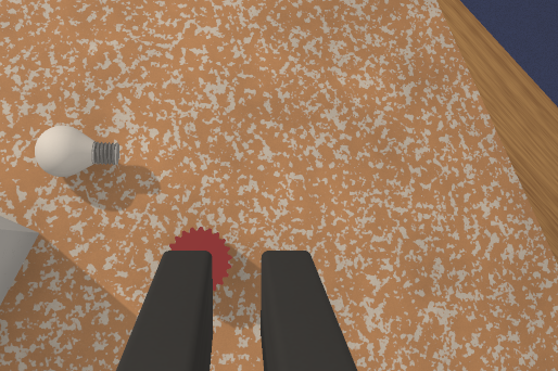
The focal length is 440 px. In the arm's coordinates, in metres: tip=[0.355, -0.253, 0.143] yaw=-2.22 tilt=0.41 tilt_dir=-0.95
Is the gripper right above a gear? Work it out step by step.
Gear: pixel (208, 244)
Going straight down, the gripper lands at: (199, 262)
Error right in the image ≈ 0.004 m
Error up in the image ≈ 0.011 m
Image right, in the arm's axes = (cos(yaw), sin(yaw)) = (cos(-2.22), sin(-2.22)) = (-0.605, -0.797)
Image up, in the arm's axes = (-sin(yaw), cos(yaw)) = (0.797, -0.605)
Move = error right × image right + error up × image up = 0.004 × (-0.605, -0.797) + 0.011 × (0.797, -0.605) = (0.006, -0.010) m
Goal = tip + move = (0.355, -0.253) + (0.006, -0.010) = (0.361, -0.263) m
Length of the move = √(0.006² + (-0.010)²) = 0.012 m
Lined up (within 0.02 m)? 0.012 < 0.02, so yes
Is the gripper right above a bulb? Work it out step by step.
Bulb: pixel (72, 151)
Going straight down, the gripper lands at: (199, 262)
Error right in the image ≈ -0.074 m
Error up in the image ≈ 0.063 m
Image right, in the arm's axes = (cos(yaw), sin(yaw)) = (cos(-2.22), sin(-2.22)) = (-0.605, -0.797)
Image up, in the arm's axes = (-sin(yaw), cos(yaw)) = (0.797, -0.605)
Move = error right × image right + error up × image up = -0.074 × (-0.605, -0.797) + 0.063 × (0.797, -0.605) = (0.095, 0.021) m
Goal = tip + move = (0.355, -0.253) + (0.095, 0.021) = (0.450, -0.232) m
Length of the move = √(0.095² + 0.021²) = 0.097 m
Lined up (within 0.02 m)? 0.097 ≥ 0.02, so no
